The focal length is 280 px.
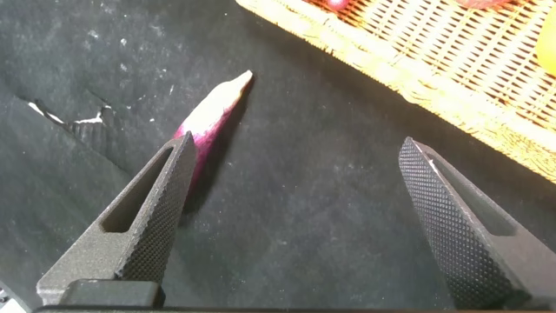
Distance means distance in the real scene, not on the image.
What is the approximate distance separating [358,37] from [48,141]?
383 millimetres

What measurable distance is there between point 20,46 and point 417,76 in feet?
1.548

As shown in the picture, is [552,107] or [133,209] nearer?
[133,209]

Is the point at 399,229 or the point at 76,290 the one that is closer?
the point at 76,290

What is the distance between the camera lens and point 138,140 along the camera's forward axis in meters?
0.319

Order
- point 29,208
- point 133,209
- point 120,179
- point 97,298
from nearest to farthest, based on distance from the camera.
1. point 97,298
2. point 133,209
3. point 120,179
4. point 29,208

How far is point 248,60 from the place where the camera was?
0.287 m

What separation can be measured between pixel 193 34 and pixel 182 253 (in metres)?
0.237

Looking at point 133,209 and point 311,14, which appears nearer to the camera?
point 133,209

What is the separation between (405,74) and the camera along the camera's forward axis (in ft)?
0.659

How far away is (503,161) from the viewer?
229mm

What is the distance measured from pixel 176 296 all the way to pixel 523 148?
0.342 meters

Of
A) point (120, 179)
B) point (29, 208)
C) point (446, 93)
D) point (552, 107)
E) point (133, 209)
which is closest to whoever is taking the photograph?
point (133, 209)

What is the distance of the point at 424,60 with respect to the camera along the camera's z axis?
24.4cm

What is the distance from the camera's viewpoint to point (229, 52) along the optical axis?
292 millimetres

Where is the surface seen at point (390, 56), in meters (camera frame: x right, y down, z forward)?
(0.078, -0.070, 0.191)

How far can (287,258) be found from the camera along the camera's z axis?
0.900 feet

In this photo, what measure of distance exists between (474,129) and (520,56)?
0.068 m

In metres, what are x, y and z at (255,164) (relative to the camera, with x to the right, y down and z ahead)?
(-0.020, 0.005, 0.284)

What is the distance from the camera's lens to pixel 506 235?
0.081 m

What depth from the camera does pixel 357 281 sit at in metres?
0.257

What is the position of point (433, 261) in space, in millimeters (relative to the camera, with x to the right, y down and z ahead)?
(136, 88, 241)

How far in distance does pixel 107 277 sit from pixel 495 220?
0.108 metres
